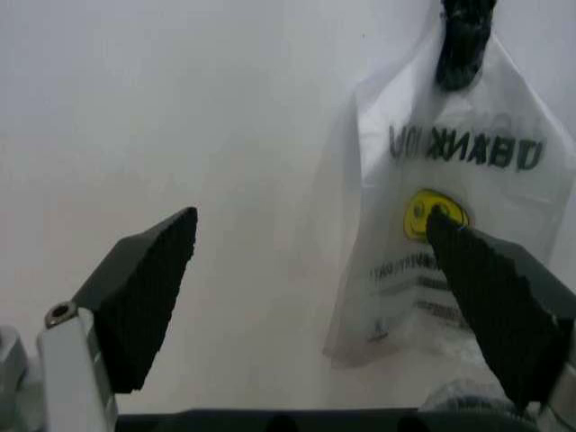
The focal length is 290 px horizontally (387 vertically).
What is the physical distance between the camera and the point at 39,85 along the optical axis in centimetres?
38.6

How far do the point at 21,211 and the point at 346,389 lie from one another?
57.2 centimetres

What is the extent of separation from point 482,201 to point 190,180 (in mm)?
427

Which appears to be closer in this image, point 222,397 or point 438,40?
point 438,40

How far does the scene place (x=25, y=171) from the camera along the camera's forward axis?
1.350 feet

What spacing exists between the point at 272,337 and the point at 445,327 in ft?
0.941

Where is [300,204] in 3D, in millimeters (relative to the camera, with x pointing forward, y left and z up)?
(449, -22, 15)

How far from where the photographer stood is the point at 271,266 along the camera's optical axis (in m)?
0.472

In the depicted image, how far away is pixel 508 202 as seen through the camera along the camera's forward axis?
40.9 cm

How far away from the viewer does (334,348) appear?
1.329 ft

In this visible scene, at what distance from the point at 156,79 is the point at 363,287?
352 mm

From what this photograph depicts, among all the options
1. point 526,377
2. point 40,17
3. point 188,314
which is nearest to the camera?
point 526,377

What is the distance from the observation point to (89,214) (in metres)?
0.432

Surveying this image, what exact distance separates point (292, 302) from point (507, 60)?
0.398 metres

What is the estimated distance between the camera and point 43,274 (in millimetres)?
450

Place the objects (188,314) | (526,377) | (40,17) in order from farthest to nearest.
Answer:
(188,314), (40,17), (526,377)

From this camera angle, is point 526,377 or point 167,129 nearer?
point 526,377

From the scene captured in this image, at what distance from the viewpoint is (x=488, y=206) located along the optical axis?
41.9cm

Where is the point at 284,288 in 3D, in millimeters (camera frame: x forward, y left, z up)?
(483, 1, -88)

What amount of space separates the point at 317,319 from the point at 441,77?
1.088 feet

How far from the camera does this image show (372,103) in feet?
1.184

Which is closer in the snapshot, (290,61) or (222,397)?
(290,61)

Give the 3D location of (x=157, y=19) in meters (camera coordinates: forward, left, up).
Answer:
(0.375, 0.165, 0.193)
